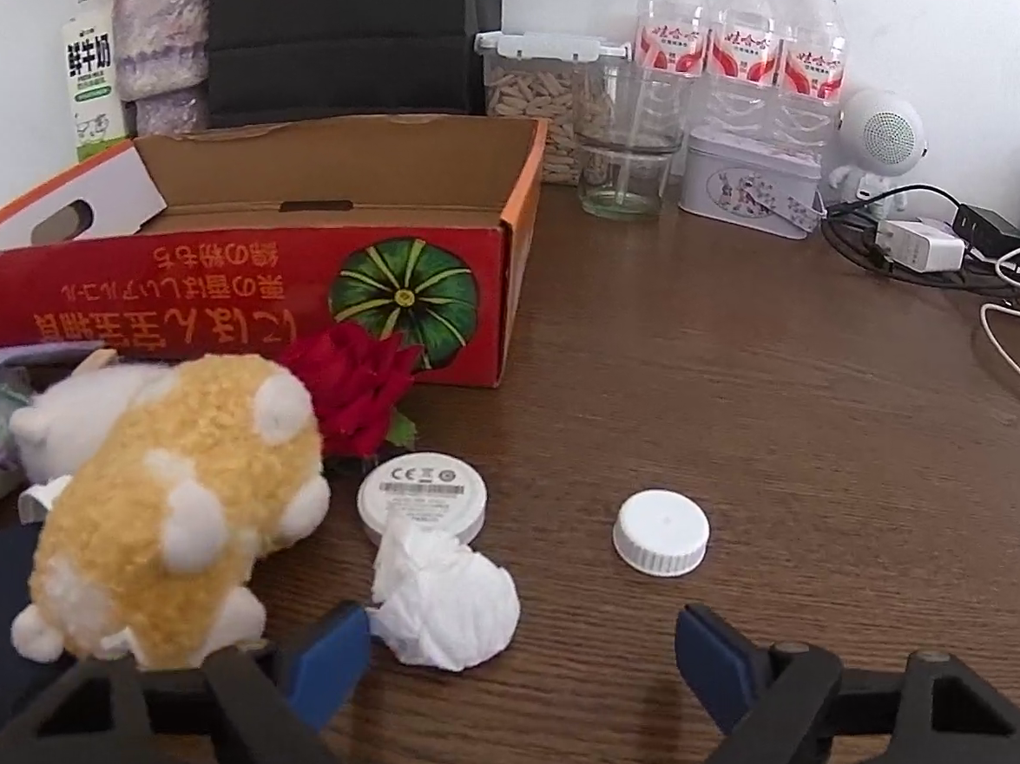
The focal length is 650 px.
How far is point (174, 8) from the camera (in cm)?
43.2
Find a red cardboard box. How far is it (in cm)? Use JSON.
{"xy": [236, 239], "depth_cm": 22.3}
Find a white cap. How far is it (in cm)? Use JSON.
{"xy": [661, 529], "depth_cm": 19.8}
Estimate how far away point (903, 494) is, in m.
0.230
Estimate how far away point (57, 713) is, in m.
0.066
